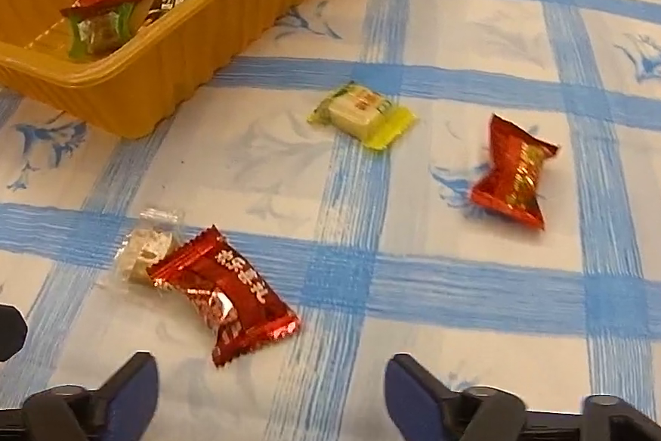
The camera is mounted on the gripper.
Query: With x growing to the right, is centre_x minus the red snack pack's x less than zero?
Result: No
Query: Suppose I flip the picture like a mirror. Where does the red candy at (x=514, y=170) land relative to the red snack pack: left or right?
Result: Left
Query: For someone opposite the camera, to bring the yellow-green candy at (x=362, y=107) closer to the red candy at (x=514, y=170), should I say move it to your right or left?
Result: Left
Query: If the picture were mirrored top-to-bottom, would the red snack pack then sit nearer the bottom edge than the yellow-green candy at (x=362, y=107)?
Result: No
